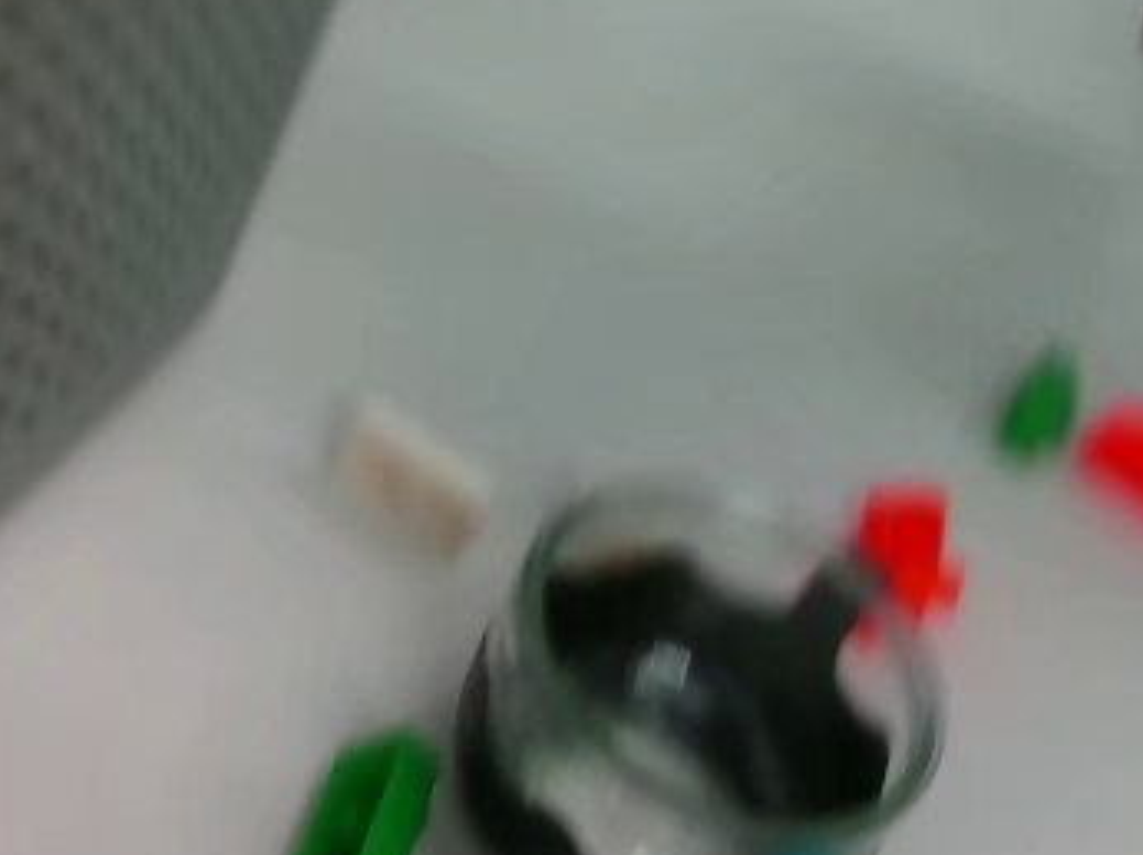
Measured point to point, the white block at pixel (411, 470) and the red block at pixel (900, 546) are 0.104 metres apart.
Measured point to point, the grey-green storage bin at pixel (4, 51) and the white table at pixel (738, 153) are 0.312 metres apart.
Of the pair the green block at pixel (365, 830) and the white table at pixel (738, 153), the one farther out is the white table.
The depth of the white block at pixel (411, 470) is 0.387 metres.
